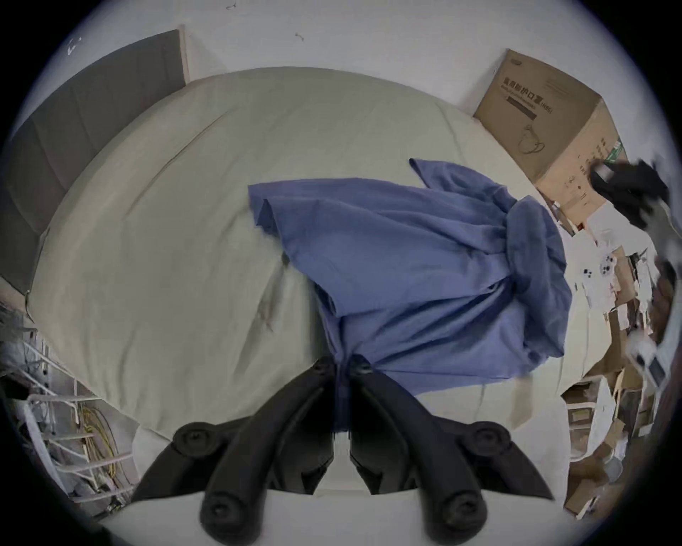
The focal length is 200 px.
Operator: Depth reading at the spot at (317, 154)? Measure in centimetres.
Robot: 23.8
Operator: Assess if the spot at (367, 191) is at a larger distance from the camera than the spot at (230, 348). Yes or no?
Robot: yes
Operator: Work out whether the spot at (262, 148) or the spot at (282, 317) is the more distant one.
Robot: spot at (262, 148)
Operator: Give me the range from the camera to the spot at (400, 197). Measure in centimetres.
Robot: 20.9
